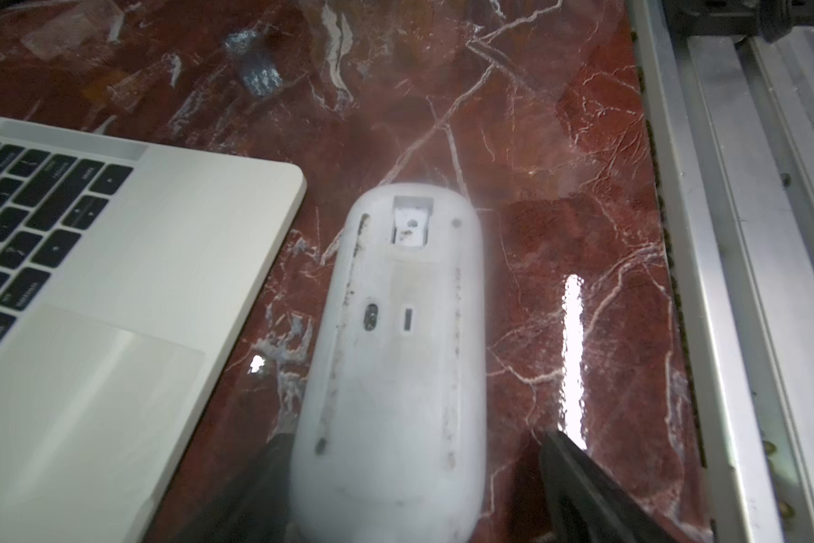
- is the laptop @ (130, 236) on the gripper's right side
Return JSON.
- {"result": false}
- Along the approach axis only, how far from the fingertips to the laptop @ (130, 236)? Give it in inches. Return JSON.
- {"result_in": 2.7}
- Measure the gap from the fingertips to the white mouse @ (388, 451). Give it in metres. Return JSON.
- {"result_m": 0.020}
